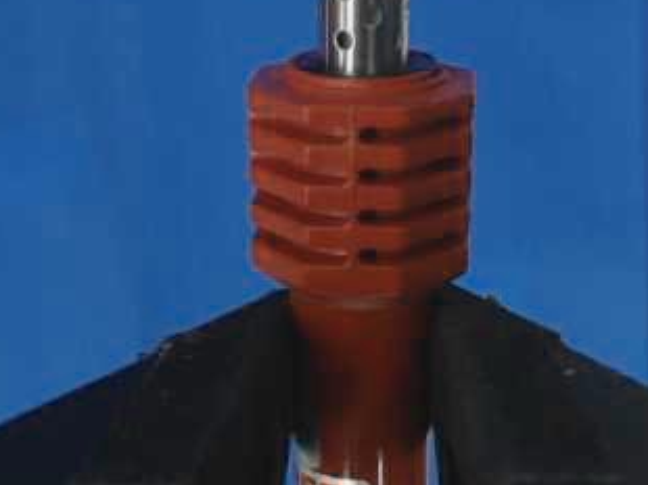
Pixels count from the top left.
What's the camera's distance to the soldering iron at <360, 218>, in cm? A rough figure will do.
15
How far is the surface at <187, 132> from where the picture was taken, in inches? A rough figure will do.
12
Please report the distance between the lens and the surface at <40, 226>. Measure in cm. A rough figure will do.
31
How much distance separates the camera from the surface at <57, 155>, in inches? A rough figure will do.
12
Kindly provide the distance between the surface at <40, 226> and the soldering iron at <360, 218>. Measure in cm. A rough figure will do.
17
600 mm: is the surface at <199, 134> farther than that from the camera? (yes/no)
no
